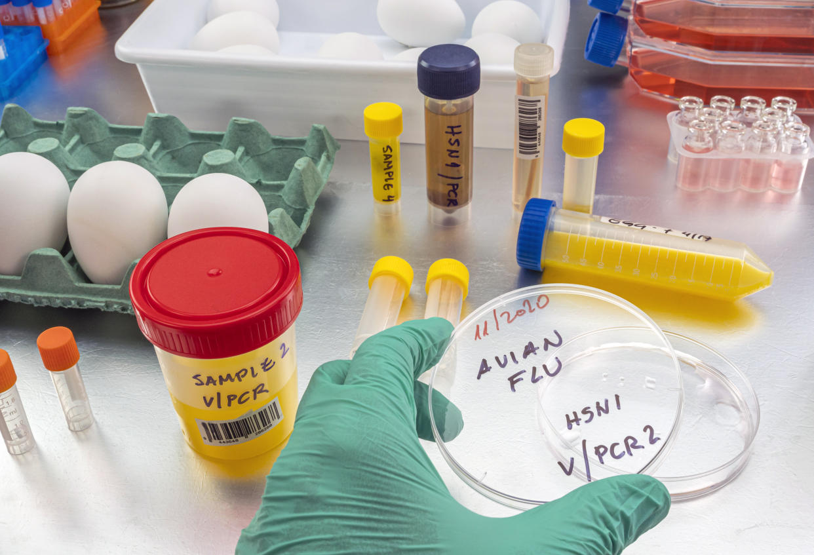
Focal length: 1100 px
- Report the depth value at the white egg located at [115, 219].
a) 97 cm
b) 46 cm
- b)
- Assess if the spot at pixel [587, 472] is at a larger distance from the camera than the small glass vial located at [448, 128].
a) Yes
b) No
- b)
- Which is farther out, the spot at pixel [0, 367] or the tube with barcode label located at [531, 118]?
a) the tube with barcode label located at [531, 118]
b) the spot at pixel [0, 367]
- a)
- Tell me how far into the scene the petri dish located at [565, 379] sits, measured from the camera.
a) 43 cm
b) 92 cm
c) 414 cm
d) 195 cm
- a)
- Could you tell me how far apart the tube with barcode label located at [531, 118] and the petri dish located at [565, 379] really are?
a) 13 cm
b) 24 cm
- a)
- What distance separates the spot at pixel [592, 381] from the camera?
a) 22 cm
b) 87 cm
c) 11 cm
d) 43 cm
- d)
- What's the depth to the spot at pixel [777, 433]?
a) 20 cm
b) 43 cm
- b)
